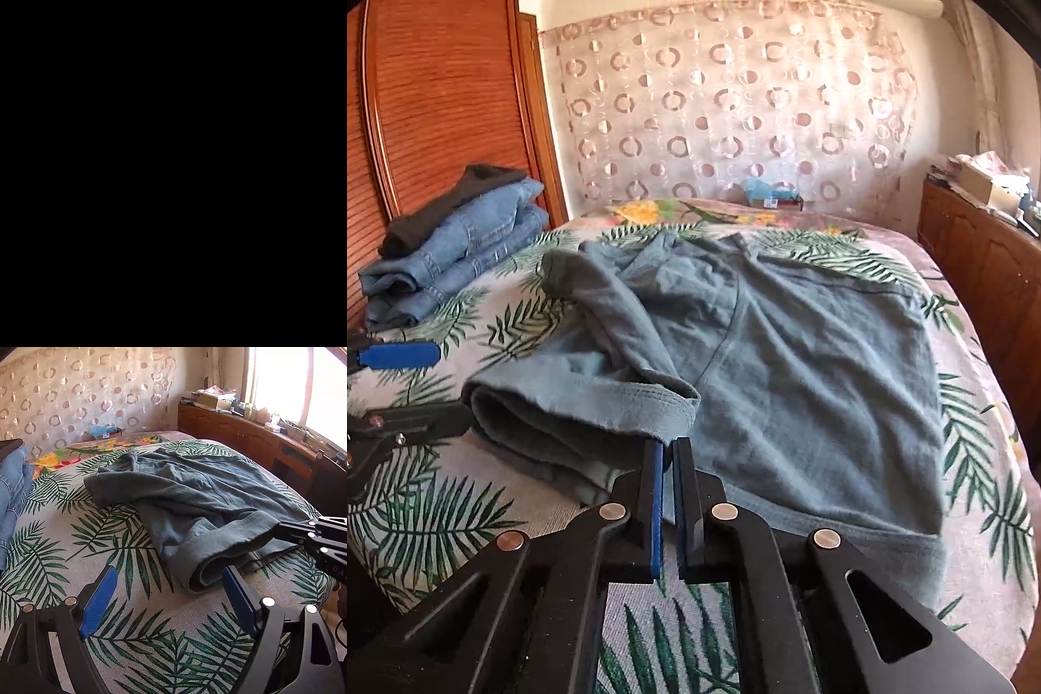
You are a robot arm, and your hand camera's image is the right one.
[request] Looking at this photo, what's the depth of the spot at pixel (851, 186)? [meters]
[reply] 1.723 m.
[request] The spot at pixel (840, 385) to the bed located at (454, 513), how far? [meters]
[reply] 0.251 m.
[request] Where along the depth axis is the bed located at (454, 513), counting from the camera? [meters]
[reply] 0.137 m.
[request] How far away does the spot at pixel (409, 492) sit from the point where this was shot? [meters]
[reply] 0.142 m.
